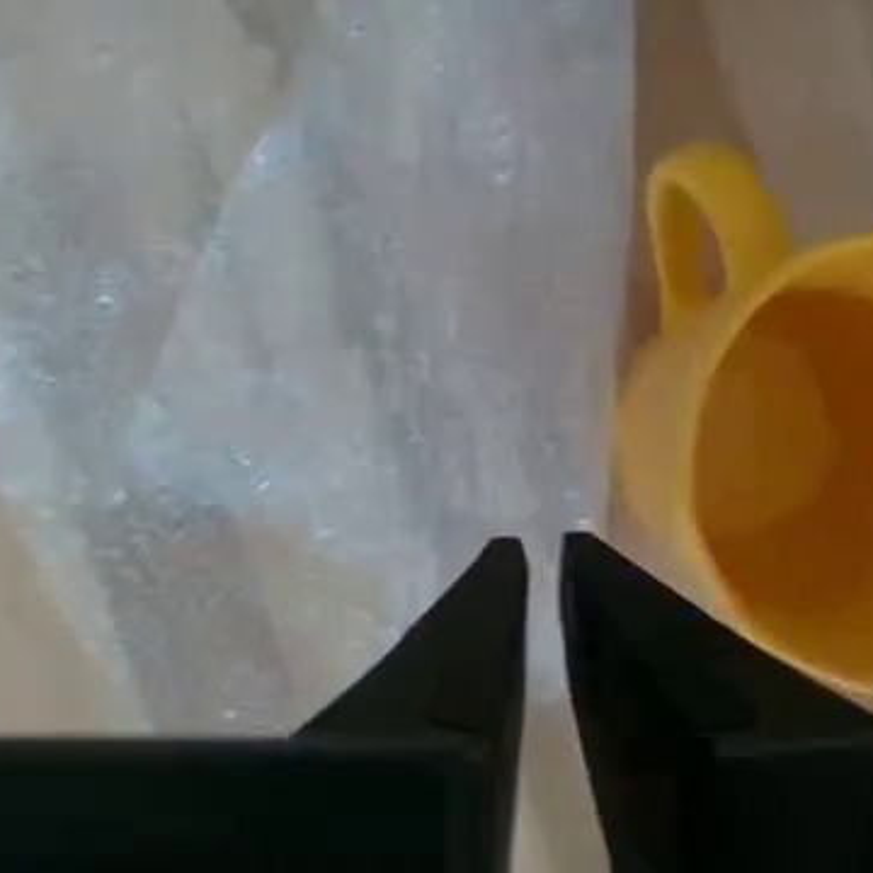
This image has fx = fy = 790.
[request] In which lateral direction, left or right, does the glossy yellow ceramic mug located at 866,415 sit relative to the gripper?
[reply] Right, that's it.
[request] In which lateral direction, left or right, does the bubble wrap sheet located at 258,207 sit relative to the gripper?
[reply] Left, that's it.
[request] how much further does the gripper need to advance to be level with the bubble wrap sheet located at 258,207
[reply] 15.4 centimetres in the pointing direction.
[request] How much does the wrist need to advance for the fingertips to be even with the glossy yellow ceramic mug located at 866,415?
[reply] About 12.1 centimetres along the axis.
